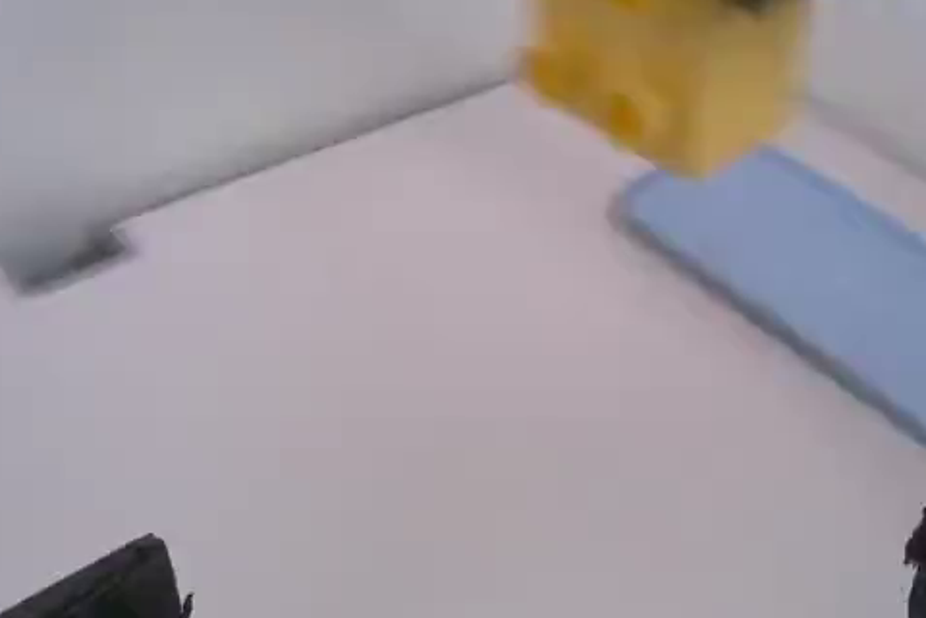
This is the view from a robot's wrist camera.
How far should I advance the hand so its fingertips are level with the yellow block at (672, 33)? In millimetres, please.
Roughly 17 mm.

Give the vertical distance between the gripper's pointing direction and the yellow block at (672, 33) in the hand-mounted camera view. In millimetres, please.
Target offset 63 mm up.

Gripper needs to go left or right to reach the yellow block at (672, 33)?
Should be right.

